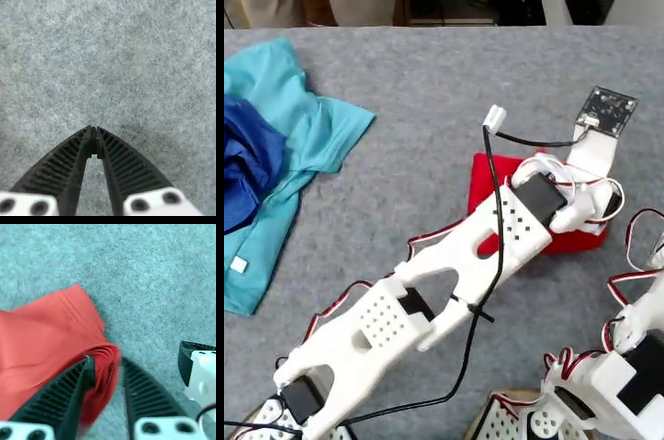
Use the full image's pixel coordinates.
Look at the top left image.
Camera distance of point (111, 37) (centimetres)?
15.0 centimetres
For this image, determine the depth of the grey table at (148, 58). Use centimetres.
15.1 centimetres
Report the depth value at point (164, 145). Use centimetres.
14.9 centimetres
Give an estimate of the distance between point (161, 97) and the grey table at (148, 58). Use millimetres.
30 millimetres
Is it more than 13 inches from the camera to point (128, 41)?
No
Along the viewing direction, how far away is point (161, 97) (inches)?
5.9 inches
